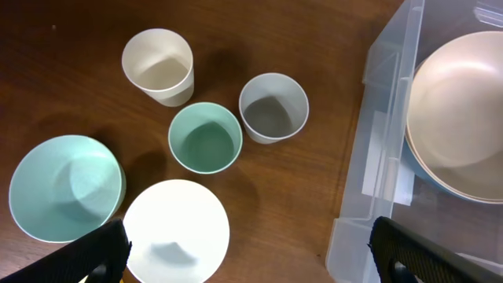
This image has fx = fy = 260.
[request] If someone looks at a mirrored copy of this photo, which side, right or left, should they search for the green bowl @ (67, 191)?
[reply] right
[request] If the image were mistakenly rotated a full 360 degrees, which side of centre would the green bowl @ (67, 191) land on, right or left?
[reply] left
